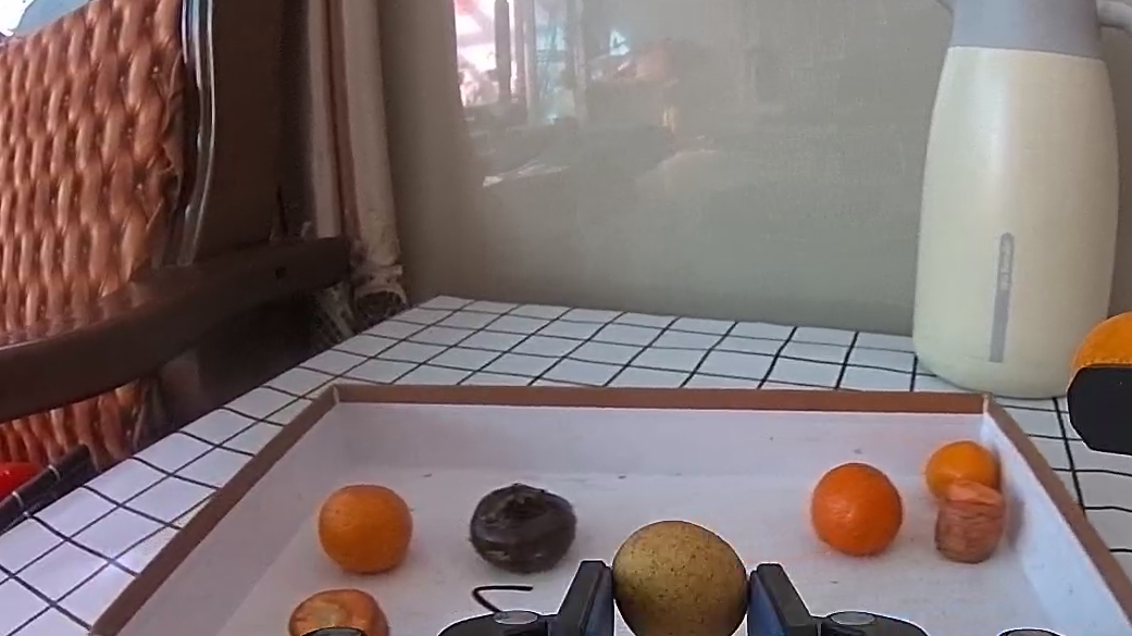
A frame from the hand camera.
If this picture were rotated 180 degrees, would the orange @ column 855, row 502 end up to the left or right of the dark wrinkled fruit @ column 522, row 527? Left.
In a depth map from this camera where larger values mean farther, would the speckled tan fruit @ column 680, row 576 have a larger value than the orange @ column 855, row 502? No.
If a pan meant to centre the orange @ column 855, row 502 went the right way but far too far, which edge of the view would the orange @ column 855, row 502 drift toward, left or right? Left.
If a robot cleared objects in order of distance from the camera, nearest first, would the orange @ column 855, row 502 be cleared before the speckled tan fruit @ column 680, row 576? No.
